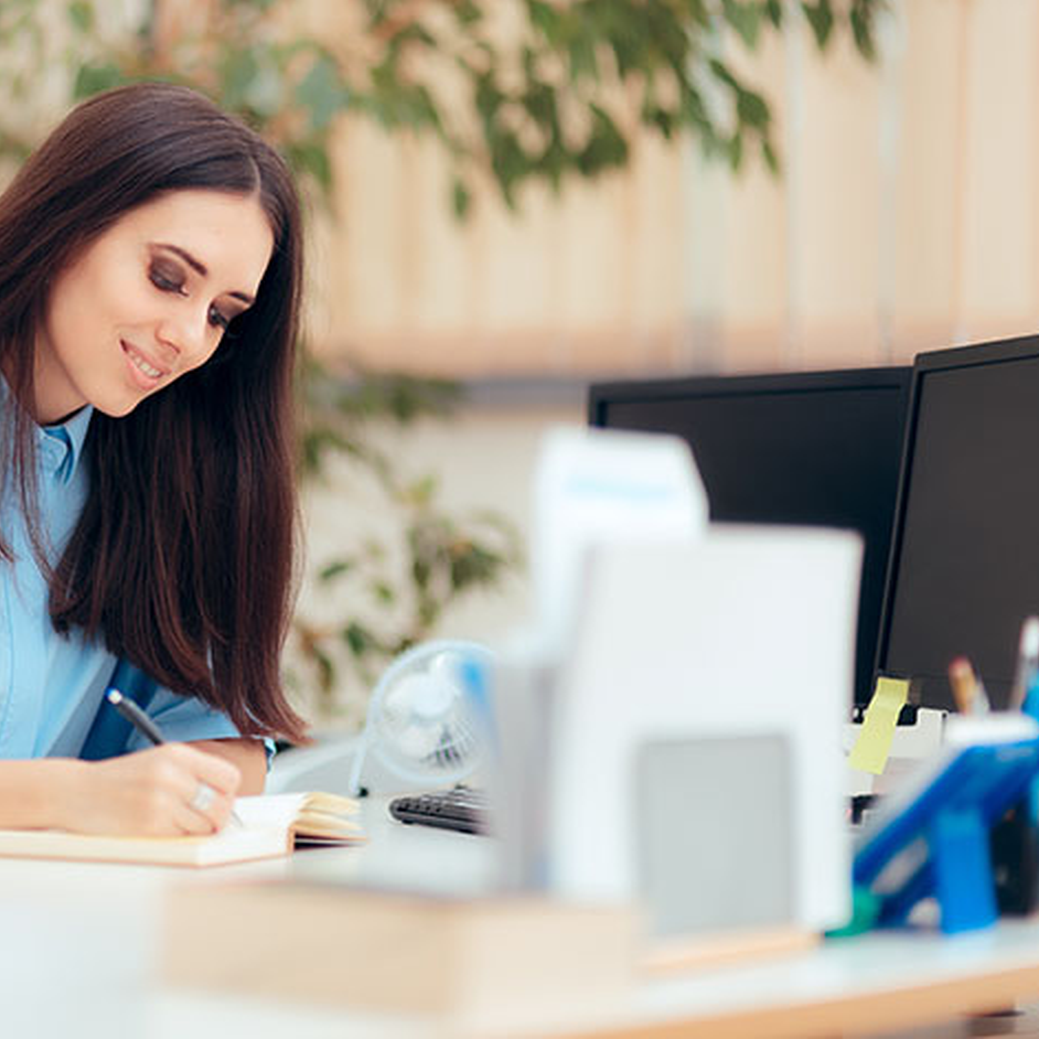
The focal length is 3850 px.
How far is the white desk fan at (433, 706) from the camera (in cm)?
337.1
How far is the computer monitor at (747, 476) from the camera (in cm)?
351.2
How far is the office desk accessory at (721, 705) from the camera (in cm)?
254.7
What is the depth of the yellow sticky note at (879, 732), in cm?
329.5
